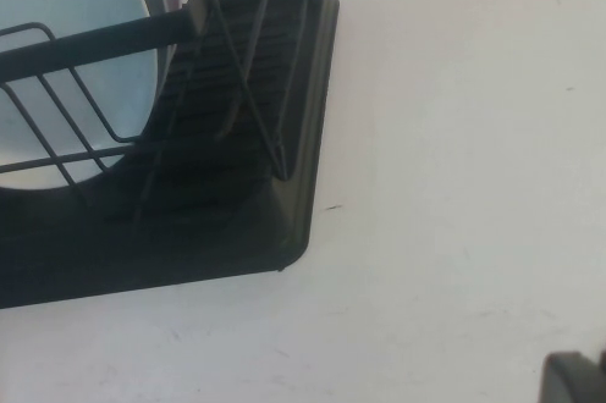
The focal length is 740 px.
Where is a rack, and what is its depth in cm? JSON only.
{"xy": [204, 199], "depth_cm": 36.5}
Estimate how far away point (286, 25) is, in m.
0.487
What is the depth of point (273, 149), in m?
0.354
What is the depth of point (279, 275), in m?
0.354
